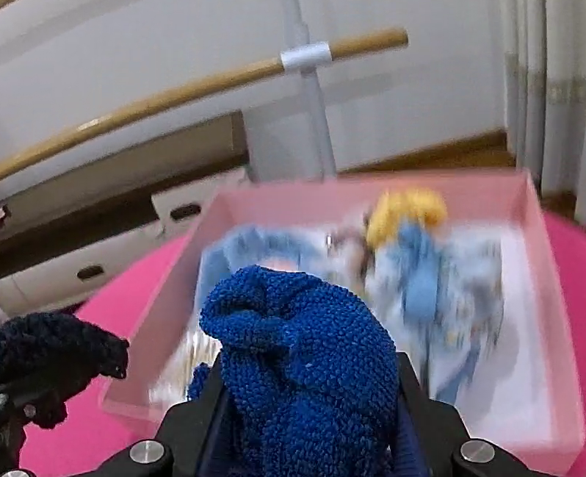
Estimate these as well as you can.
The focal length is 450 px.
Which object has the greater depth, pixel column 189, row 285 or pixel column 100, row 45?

pixel column 100, row 45

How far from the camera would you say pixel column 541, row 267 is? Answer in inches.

11.2

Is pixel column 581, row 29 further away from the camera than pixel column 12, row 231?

no

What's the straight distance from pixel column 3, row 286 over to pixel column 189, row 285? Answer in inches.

51.5

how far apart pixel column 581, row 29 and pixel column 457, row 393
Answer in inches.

47.5

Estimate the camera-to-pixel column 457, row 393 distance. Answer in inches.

9.3

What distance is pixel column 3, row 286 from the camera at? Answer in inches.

51.5

